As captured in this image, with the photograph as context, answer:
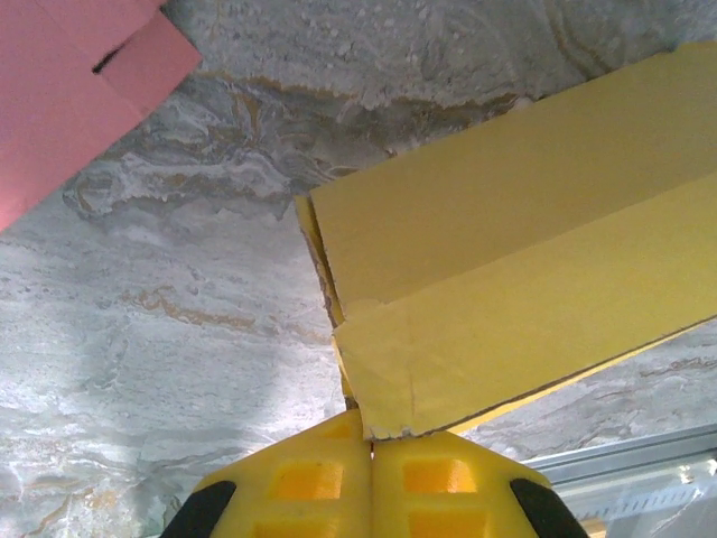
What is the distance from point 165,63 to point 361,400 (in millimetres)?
166

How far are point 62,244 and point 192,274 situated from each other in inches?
2.45

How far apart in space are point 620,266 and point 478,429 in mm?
285

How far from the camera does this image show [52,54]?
158 millimetres

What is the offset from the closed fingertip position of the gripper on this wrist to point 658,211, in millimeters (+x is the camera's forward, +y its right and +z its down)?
(7, 66, -48)

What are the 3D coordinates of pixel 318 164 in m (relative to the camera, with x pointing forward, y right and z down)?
(0.218, -0.022, -0.052)

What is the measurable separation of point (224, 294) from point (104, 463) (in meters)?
0.16

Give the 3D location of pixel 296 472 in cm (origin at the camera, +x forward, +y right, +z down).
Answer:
(7.1, -1.1, 3.3)

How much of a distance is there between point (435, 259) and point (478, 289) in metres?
0.01

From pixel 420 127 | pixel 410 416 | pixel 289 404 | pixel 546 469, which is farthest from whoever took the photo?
pixel 546 469

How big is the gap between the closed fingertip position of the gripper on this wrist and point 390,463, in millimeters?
26

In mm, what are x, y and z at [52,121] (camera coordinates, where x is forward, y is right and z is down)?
(173, -124, -59)

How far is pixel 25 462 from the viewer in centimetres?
28.2

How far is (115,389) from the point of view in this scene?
0.27 metres

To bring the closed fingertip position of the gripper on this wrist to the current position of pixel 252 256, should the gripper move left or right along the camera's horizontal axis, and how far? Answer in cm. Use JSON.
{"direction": "left", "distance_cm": 6.1}

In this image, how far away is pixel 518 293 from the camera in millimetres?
91

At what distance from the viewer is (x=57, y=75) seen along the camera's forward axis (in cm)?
16.3

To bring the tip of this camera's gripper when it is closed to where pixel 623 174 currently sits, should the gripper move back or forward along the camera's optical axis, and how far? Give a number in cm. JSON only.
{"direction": "forward", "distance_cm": 2.3}

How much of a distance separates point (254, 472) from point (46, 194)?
19.0 centimetres

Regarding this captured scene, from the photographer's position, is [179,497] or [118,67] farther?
[179,497]

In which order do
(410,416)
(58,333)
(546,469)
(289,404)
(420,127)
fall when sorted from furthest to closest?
(546,469), (289,404), (58,333), (420,127), (410,416)

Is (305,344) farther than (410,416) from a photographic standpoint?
Yes

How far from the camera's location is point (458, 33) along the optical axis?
198mm

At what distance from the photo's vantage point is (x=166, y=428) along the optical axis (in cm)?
28.8

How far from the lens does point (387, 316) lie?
8.9cm

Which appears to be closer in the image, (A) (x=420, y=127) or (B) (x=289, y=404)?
(A) (x=420, y=127)

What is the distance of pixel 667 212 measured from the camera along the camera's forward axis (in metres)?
0.10
